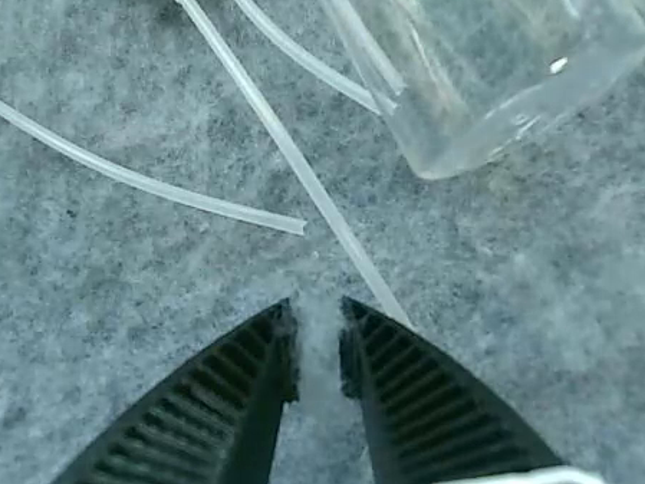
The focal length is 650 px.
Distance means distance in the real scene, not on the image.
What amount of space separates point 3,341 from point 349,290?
0.286 feet

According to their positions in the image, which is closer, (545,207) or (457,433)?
(457,433)

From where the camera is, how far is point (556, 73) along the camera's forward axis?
0.402 ft

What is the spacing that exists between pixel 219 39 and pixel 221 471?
3.73 inches

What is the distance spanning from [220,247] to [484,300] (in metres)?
0.058

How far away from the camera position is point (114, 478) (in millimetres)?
85

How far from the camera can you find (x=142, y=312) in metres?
0.149

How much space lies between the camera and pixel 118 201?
15.0 centimetres

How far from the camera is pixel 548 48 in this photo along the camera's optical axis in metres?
0.123

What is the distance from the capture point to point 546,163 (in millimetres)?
125

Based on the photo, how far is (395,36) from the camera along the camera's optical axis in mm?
131

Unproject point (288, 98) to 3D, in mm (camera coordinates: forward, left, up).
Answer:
(139, 7, 31)

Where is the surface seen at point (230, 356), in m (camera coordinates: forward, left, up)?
(0.113, 0.016, -0.020)

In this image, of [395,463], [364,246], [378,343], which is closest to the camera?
[395,463]

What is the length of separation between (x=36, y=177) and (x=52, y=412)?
0.184 feet

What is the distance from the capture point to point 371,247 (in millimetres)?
135

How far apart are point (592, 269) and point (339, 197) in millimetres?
51

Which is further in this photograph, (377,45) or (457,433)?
(377,45)

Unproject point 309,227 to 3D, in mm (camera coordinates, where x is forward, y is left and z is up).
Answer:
(138, 3, 3)

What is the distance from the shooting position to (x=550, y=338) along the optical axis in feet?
0.412

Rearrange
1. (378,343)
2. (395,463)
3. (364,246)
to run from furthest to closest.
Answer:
(364,246)
(378,343)
(395,463)

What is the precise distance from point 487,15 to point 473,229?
0.138 feet

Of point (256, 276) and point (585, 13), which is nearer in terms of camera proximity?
point (585, 13)
